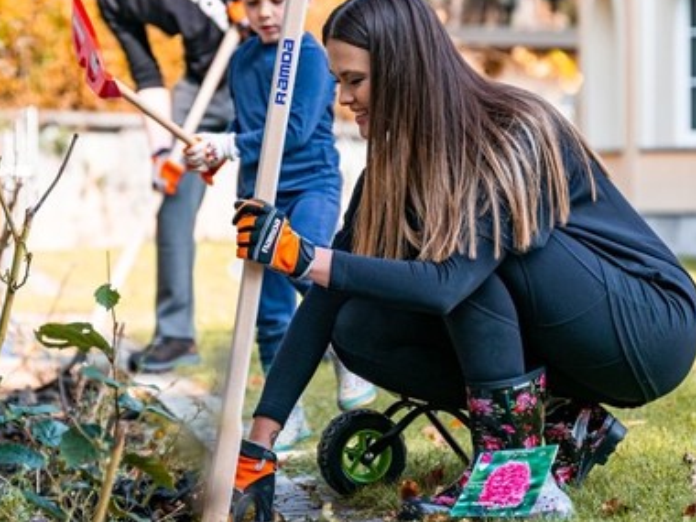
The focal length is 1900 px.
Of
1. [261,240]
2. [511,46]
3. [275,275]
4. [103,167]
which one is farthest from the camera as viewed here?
[511,46]

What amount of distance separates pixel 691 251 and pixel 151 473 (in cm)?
1496

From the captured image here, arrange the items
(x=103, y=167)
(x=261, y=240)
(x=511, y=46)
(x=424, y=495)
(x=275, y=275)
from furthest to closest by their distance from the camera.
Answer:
(x=511, y=46), (x=103, y=167), (x=275, y=275), (x=424, y=495), (x=261, y=240)

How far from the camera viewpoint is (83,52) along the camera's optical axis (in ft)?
14.8

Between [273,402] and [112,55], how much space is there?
1587 centimetres

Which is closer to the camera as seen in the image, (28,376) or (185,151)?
(185,151)

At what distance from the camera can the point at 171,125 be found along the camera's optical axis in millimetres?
4514

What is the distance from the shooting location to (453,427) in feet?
18.1

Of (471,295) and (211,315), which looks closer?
(471,295)

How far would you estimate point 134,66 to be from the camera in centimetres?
728

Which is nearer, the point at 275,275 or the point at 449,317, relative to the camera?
the point at 449,317

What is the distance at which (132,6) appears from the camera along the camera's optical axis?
728 cm

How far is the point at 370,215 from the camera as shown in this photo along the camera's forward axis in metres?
4.04

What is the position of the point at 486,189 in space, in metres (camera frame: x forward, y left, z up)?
(3.92, -0.28, 0.15)

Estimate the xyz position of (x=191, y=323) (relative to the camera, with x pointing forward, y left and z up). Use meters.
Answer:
(7.36, 0.61, -0.24)

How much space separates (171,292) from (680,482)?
11.0 ft

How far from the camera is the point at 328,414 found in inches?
235

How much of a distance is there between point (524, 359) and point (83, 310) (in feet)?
17.9

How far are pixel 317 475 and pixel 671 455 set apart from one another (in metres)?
0.89

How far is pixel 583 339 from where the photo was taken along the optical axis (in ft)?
13.4

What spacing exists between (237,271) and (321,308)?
8796mm

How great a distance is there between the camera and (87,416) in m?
4.54

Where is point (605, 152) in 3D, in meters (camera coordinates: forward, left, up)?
(19.81, -2.67, 1.12)
